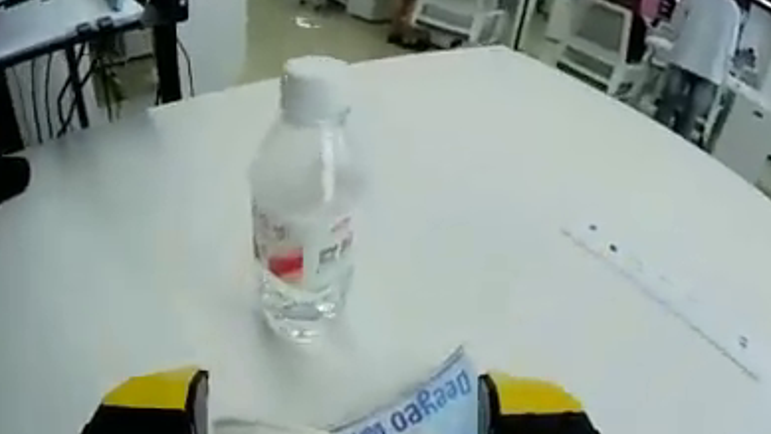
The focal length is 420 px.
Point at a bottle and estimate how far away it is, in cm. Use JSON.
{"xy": [304, 175], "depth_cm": 19.3}
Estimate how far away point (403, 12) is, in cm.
329.1
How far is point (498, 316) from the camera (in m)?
0.292
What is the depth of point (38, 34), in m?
0.336
